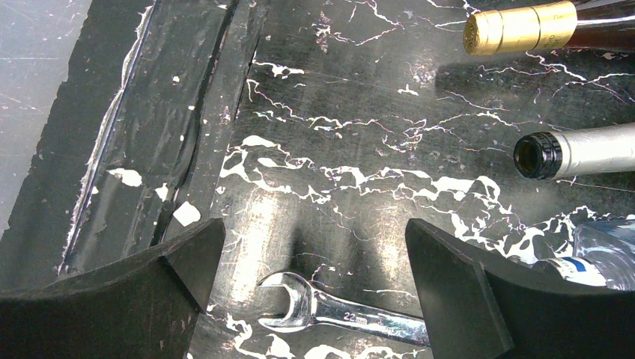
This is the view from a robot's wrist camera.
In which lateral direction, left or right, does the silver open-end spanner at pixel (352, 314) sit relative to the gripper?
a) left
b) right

b

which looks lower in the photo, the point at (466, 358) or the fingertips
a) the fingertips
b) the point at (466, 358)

b

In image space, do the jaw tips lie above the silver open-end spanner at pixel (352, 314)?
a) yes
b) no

a

